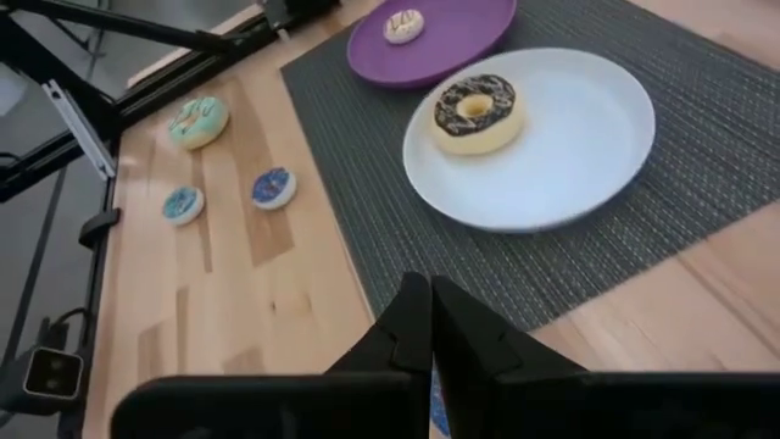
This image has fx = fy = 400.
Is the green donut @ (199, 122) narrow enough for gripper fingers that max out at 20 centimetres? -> Yep
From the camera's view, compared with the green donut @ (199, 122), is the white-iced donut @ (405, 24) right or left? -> Right
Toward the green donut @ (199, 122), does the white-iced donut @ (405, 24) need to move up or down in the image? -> Down
